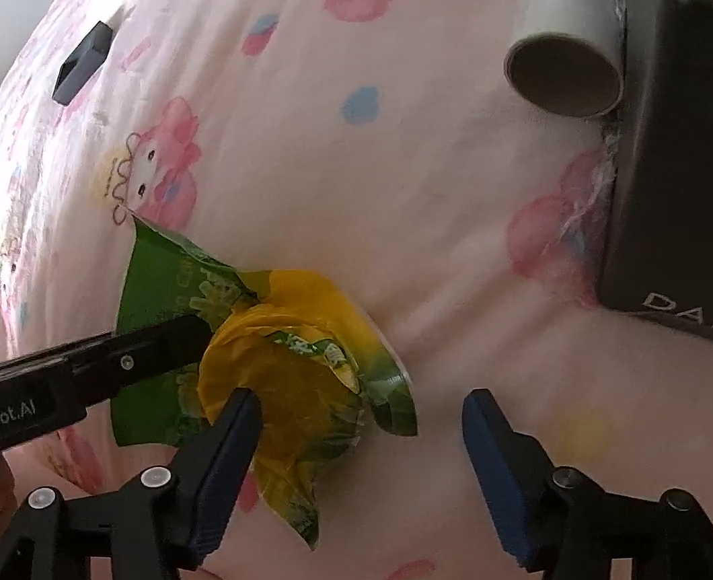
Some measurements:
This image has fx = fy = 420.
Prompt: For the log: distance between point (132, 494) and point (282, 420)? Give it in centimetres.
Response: 6.1

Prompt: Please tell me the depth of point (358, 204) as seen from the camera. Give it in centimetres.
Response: 14.8

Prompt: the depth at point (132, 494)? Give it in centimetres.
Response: 6.7

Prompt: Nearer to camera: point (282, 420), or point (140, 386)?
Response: point (282, 420)

